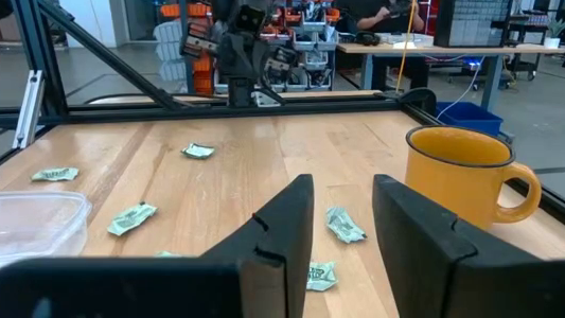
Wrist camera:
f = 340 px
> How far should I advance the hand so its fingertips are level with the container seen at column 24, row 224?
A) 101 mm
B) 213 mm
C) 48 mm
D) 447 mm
B
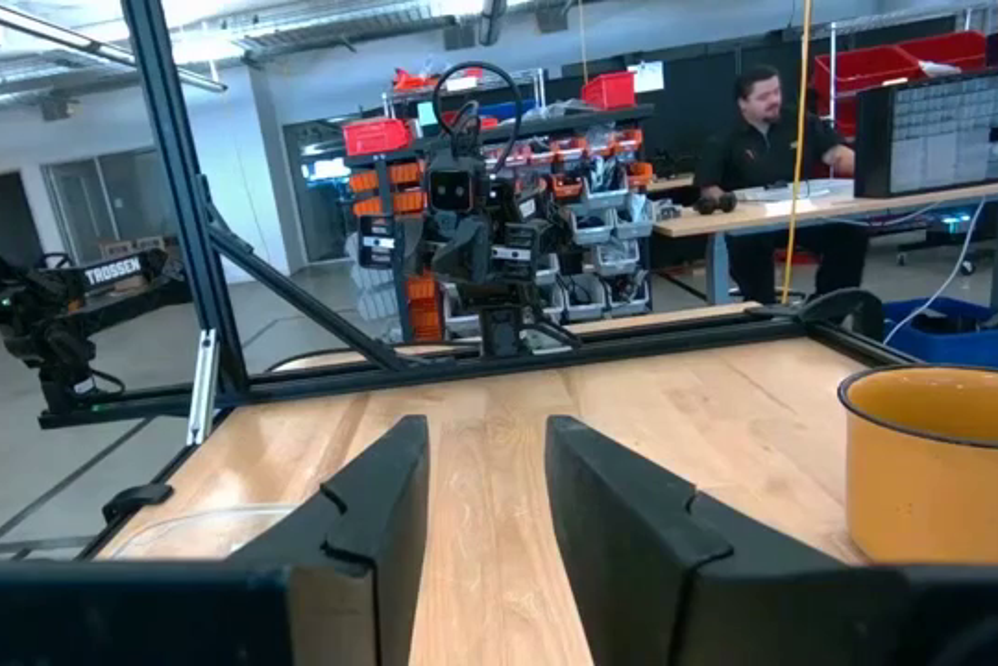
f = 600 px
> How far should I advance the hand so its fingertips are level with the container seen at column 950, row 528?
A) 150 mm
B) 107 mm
A
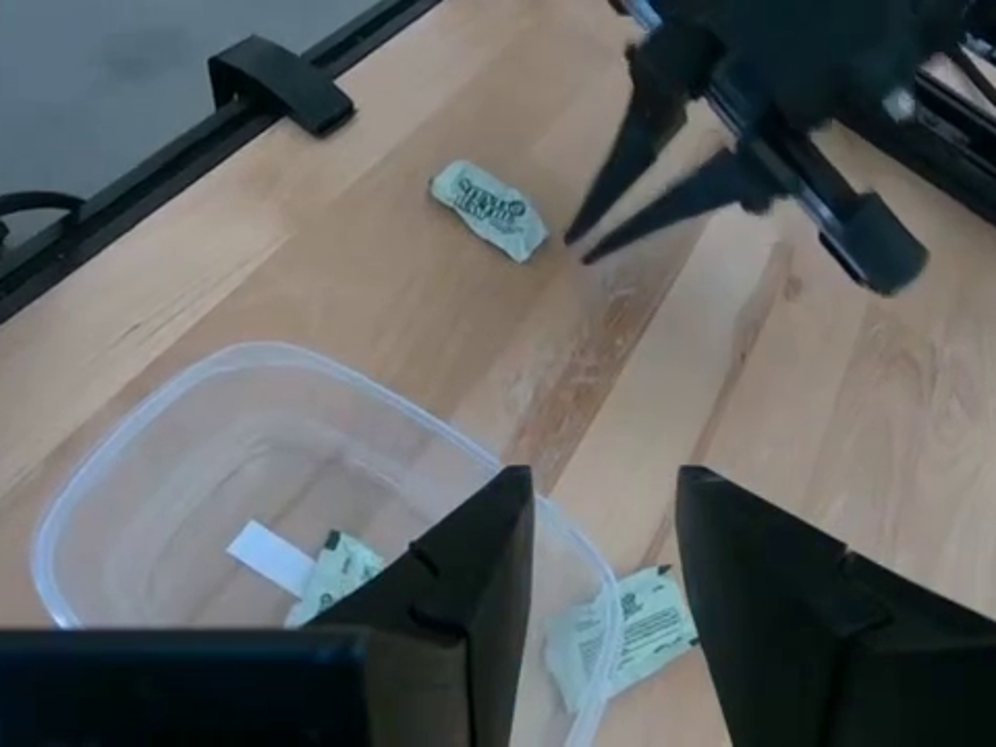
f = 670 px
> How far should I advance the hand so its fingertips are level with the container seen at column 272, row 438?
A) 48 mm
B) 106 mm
B
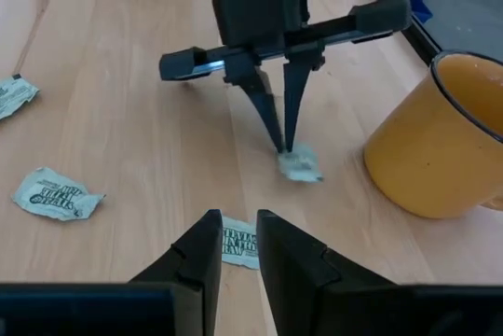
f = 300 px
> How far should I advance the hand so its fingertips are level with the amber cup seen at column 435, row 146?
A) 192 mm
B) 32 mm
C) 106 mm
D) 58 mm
C
